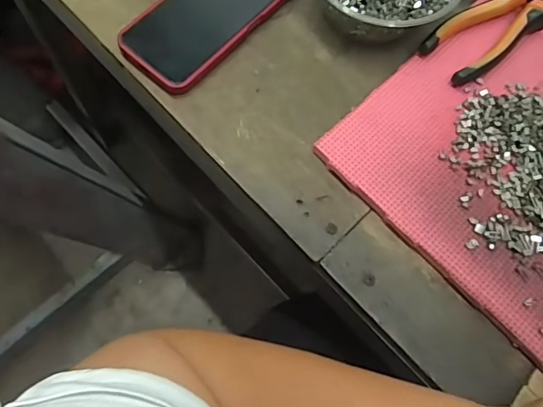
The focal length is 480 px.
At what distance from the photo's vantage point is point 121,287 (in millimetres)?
1035

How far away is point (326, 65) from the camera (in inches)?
16.46

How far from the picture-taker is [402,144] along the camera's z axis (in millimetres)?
383

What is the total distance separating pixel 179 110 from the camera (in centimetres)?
39.5

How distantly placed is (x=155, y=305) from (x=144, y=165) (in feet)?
1.01

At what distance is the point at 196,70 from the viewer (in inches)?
15.41

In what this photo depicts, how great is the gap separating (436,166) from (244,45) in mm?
194

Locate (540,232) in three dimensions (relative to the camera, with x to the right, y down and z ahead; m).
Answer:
(0.200, 0.020, 0.366)

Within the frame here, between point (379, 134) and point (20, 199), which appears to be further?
point (20, 199)

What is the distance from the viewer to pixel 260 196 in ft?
1.23

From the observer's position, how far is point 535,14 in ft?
1.31

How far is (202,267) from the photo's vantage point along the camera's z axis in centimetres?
107.5

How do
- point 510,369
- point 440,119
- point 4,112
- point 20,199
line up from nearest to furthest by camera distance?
point 510,369 → point 440,119 → point 20,199 → point 4,112

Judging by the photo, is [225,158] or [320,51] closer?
[225,158]

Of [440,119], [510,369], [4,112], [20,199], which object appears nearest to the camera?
[510,369]

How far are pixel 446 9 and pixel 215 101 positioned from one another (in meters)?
0.20

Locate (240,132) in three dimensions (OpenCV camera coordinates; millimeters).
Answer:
(-26, -59, 392)

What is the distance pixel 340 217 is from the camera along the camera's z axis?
37.9 centimetres

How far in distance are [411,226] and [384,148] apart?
64mm

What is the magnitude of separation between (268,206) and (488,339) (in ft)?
0.60

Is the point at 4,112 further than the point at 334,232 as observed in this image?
Yes

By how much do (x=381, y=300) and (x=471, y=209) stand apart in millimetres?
97

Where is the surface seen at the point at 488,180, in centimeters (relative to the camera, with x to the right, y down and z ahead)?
(16.8, -1.9, 37.6)
